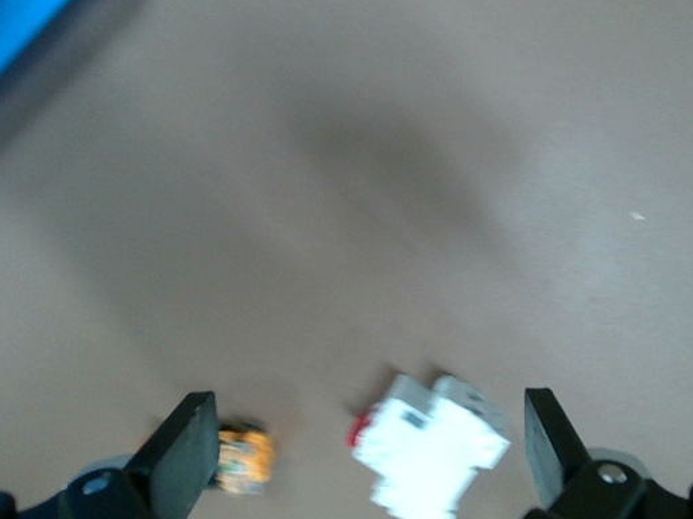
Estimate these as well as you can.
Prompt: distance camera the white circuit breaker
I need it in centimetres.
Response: 29.2

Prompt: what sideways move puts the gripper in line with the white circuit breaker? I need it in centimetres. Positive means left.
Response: -2.4

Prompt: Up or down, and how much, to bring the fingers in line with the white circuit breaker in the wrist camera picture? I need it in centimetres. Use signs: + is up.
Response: -8.6

